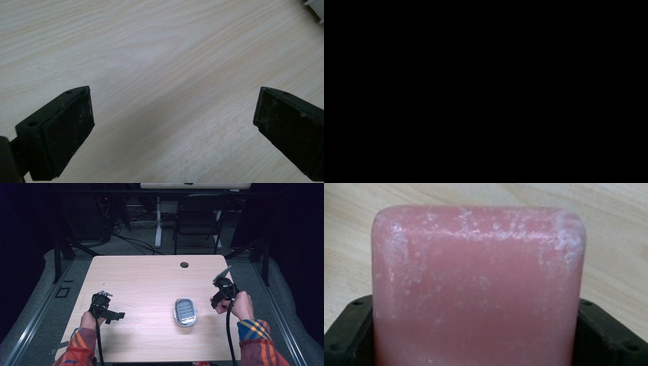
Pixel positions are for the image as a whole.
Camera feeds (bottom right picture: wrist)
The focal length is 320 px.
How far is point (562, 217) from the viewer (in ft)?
0.248

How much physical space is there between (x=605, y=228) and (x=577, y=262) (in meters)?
0.127

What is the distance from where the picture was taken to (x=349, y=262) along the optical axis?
18.2cm

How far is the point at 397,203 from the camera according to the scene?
181 mm

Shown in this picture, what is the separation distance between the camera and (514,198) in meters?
0.187

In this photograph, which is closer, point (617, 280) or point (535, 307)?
point (535, 307)

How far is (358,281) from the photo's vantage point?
18.4 centimetres

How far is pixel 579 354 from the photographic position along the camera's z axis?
88 mm

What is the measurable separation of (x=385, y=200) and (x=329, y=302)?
7.0 cm

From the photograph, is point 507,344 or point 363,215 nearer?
point 507,344

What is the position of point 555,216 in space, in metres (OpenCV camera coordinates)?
(0.015, -0.013, 0.076)

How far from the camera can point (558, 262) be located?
7.5 centimetres

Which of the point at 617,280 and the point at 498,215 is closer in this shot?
the point at 498,215

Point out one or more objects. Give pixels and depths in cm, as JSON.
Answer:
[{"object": "pink rectangular soap bar", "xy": [476, 343], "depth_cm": 7.7}]

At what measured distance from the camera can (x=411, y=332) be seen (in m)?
0.076

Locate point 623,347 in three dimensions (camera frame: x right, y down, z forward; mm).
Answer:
(30, 16, 74)

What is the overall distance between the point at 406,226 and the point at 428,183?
117 mm
